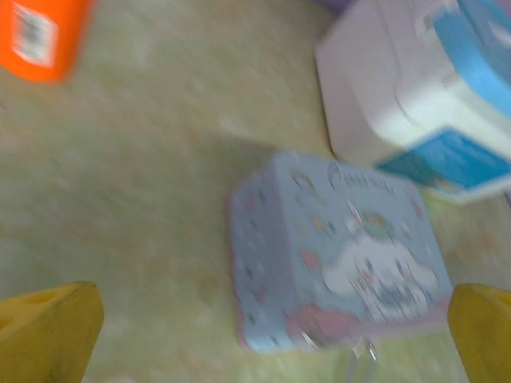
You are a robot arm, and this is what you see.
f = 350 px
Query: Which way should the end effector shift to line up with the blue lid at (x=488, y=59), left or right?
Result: right
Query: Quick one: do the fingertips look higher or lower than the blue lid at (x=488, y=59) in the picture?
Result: lower
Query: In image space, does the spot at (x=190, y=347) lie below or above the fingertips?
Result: below
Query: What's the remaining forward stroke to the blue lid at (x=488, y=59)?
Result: about 0.214 metres
